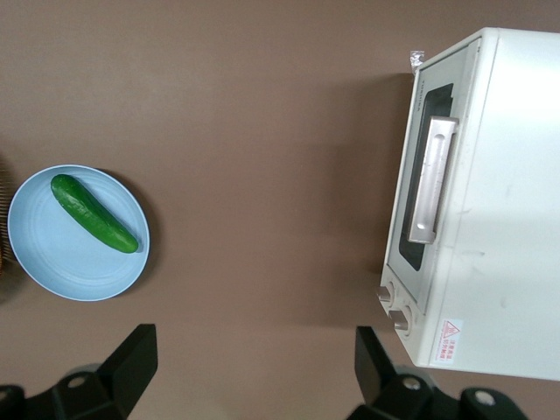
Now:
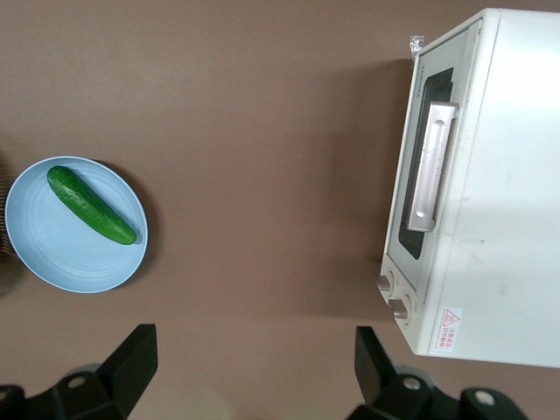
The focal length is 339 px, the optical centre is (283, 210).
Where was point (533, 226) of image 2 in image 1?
[532, 239]
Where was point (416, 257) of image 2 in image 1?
[417, 268]
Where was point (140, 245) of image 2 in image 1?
[141, 253]
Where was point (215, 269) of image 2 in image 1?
[216, 279]
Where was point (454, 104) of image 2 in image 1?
[454, 119]
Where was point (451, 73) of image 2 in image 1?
[451, 88]
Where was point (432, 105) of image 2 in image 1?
[433, 119]
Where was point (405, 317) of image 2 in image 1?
[406, 328]
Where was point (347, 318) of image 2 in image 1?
[347, 329]
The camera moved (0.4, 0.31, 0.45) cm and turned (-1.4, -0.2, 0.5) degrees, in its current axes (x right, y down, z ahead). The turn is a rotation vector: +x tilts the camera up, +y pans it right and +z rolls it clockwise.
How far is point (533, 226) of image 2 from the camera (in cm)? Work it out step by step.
Match in image 1: (532, 239)
Lens distortion: small
Without the rotation = (532, 239) rotated by (1.4, 0.2, -0.5) degrees = (534, 229)
Shift in y = 229 - 226 = 3 px, too small to triangulate
Depth by eye ~ 33.8 cm
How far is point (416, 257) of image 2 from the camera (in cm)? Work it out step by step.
Match in image 1: (417, 268)
Lens distortion: small
Without the rotation = (417, 268) rotated by (1.4, 0.2, -0.5) degrees = (418, 258)
Shift in x = 418 - 416 = 2 px, too small to triangulate
Depth by eye ~ 40.9 cm
